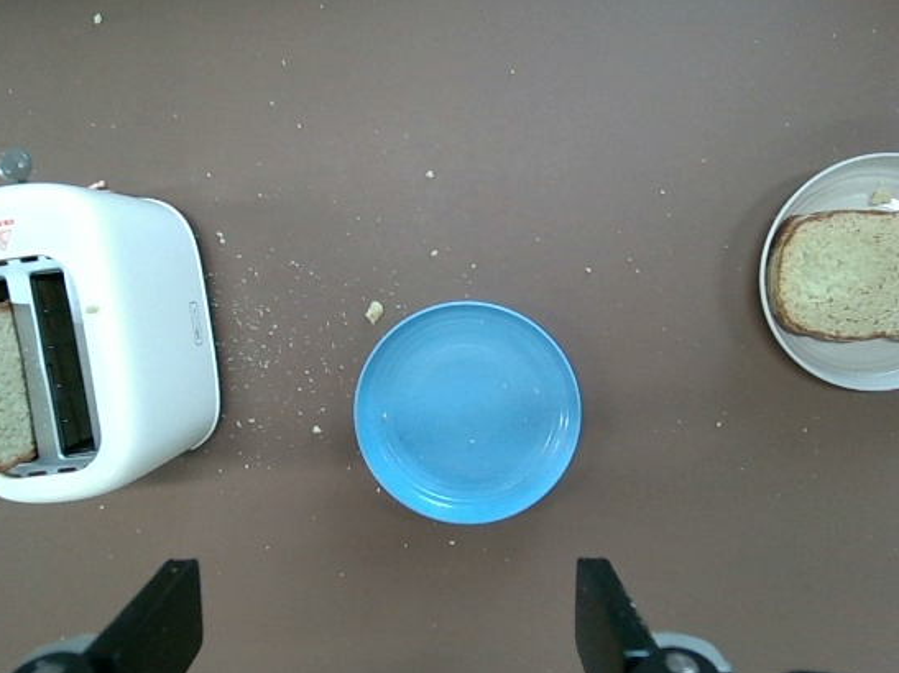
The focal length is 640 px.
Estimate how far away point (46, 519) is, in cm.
61.2
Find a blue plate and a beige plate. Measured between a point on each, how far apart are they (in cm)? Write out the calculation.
Blue plate: at (467, 412), depth ≈ 57.3 cm
Beige plate: at (857, 363), depth ≈ 54.3 cm
Gap across the image ≈ 33.7 cm
Depth gap = 57.3 − 54.3 = 3.0 cm
Distance = √(gap across the image² + depth gap²) = √(33.7² + 3.0²) = 33.8 cm
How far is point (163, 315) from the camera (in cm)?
48.6
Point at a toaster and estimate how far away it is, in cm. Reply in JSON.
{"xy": [73, 363], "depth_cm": 44.2}
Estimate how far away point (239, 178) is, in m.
0.570
